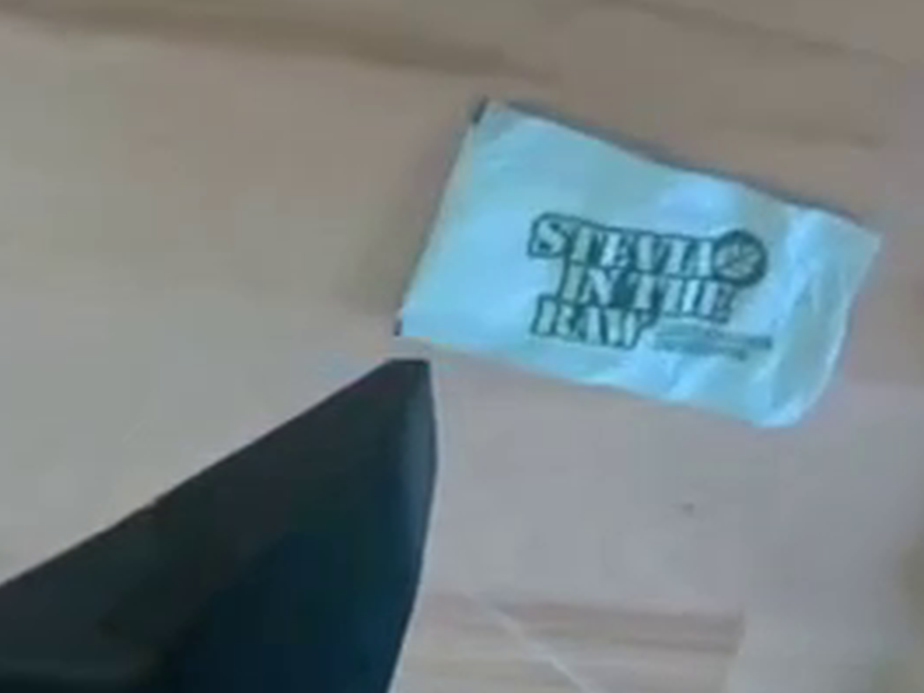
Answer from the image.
Input: Turning the camera which way, left or right, would fail to move the sachet at column 635, row 313 toward the centre of the frame?
Output: Left
Input: If the sachet at column 635, row 313 must leave the photo by the nearest side, which way does it travel, left or right?
Output: Right
